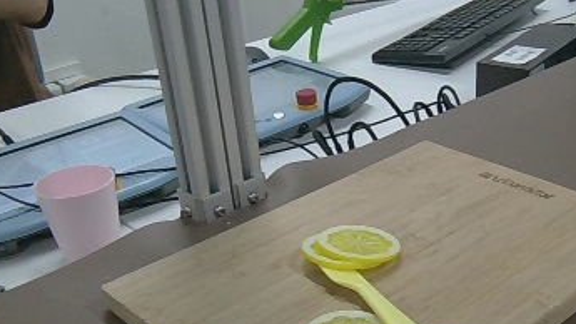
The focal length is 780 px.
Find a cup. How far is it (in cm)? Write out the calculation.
Location: (75, 196)
Endpoints: (49, 222), (116, 193)
Span in the image = √((116 − 49)² + (222 − 193)²) = 73 px
Physical span ≈ 6.8 cm
Depth = focal length × physical span ÷ span in the image = 780 × 6.8 ÷ 73 = 72.7 cm
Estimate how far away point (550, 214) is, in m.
0.584
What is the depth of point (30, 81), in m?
1.459
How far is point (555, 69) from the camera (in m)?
0.930
